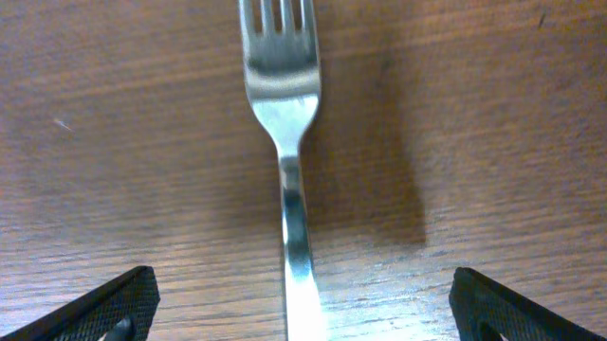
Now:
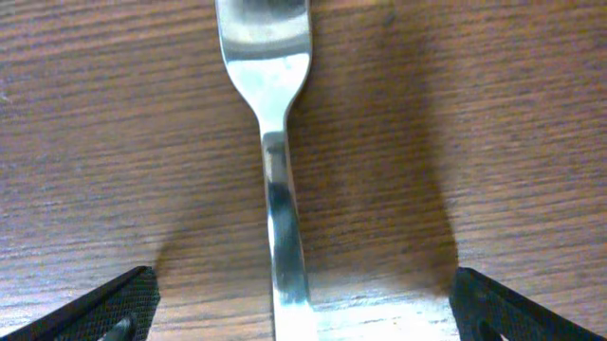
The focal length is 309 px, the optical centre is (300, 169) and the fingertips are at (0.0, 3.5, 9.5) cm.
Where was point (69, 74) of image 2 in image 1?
[120, 108]
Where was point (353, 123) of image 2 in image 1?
[356, 150]
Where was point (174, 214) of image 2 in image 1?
[203, 225]
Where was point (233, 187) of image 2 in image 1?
[252, 202]
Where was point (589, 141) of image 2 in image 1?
[558, 166]
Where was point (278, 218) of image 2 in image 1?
[291, 218]
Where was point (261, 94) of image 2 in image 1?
[278, 125]
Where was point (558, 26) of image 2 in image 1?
[527, 70]
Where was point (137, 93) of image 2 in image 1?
[174, 123]
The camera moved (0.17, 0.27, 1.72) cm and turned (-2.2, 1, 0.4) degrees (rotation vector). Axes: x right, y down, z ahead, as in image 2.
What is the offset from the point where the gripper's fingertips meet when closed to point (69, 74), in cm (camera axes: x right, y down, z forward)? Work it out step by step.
In image 1: (120, 108)
Lens distortion: small
With the camera's turn undone = (120, 108) rotated by (2.2, -1, -0.4) degrees = (111, 96)
Parallax in x = 111 - 69 = 42 px
Pixels from centre = 111 - 300 = -189 px
Depth = (focal length * move right - pixels from centre * move ahead) / parallax = (309 * 0.17 - (-189) * 1.72) / 42 = (52.53 - (-325.08)) / 42 = 377.61 / 42 = 9.0 cm
Right of the camera = (x - centre x) * depth / focal length = (69 - 300) * 9.0 / 309 = -6.7 cm
Down from the camera = (y - centre y) * depth / focal length = (74 - 169) * 9.0 / 309 = -2.8 cm
From the fingertips = (right, down, depth) - fingertips = (-6.7, -2.8, 9.0) - (0.0, 3.5, 9.5) = (-6.7, -6.3, -0.5) cm
Between the fingers? no
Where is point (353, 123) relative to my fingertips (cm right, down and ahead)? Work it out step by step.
In image 1: (356, 150)
Lens distortion: small
With the camera's turn undone = (356, 150) rotated by (2.2, -1, -0.4) degrees = (350, 138)
Parallax in y = 138 - 123 = 15 px
Pixels from centre = 138 - 169 = -31 px
Depth = (focal length * move down - pixels from centre * move ahead) / parallax = (309 * 0.27 - (-31) * 1.72) / 15 = (83.43 - (-53.32)) / 15 = 136.75 / 15 = 9.1 cm
Right of the camera = (x - centre x) * depth / focal length = (353 - 300) * 9.1 / 309 = 1.6 cm
Down from the camera = (y - centre y) * depth / focal length = (123 - 169) * 9.1 / 309 = -1.4 cm
From the fingertips = (right, down, depth) - fingertips = (1.6, -1.4, 9.1) - (0.0, 3.5, 9.5) = (1.6, -4.9, -0.4) cm
Between the fingers? no
